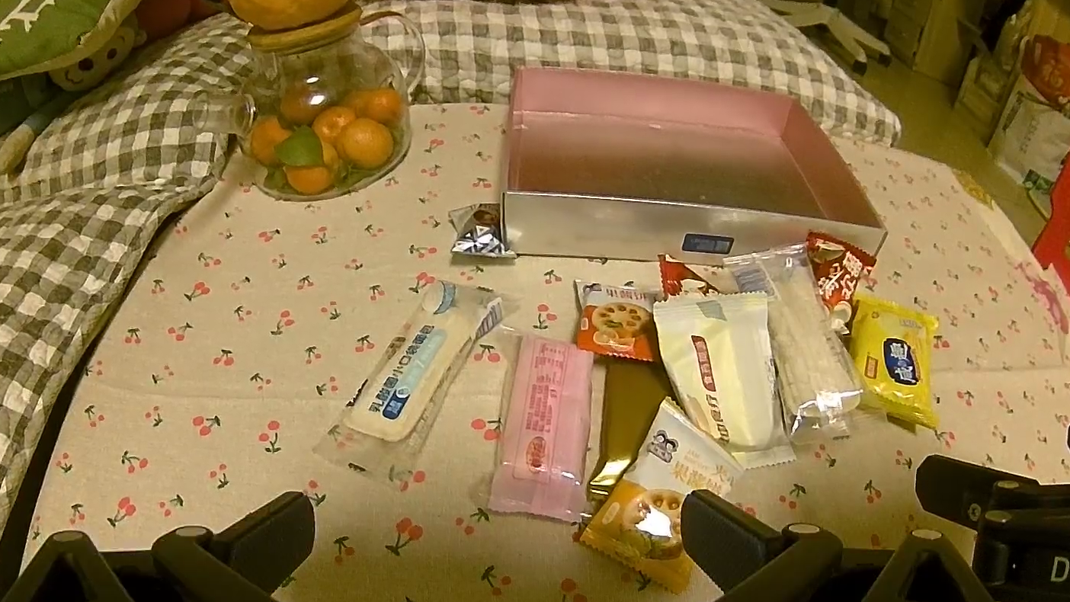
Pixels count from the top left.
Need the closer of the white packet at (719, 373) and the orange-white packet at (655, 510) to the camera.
Of the white packet at (719, 373) and the orange-white packet at (655, 510), nearest the camera position is the orange-white packet.
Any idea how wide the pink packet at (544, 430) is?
The pink packet at (544, 430) has a width of 1.4 inches.
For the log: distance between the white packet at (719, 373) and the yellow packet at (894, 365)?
Straight-line distance, the white packet at (719, 373) to the yellow packet at (894, 365): 4.5 inches.
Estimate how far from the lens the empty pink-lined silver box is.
Measured from the camera, the empty pink-lined silver box is 12.3 inches away.
